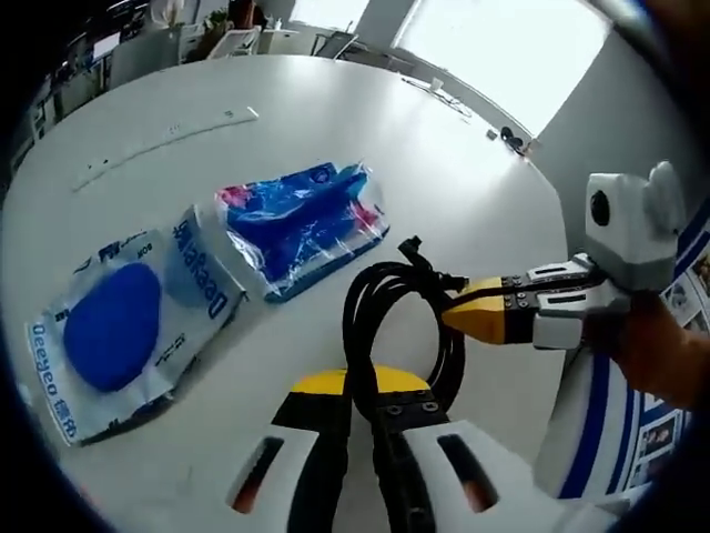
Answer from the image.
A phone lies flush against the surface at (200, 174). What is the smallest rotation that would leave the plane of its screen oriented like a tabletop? 0°
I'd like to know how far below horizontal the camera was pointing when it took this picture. 53°
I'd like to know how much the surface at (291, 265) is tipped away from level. 7°
